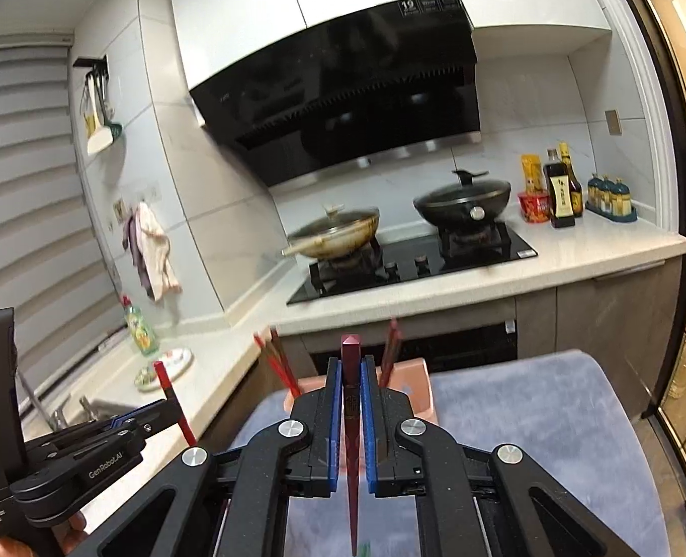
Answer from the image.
Estimate depth: point column 243, row 260. about 106.8 cm
Is point column 270, row 193 nearer the camera than the dark red chopstick at column 351, row 355, or is it the reverse? the dark red chopstick at column 351, row 355
Given 40 cm, is point column 442, row 59 nearer the camera than that? Write 1 for yes and 0 for no. 0
Is point column 589, row 203 further back in the scene than point column 412, row 548? Write 1 for yes and 0 for no. 1
How far off is point column 494, row 206 from whoever took this picture? about 80.7 cm
how far away is point column 288, row 292 from the camera in this shot about 107.9 cm
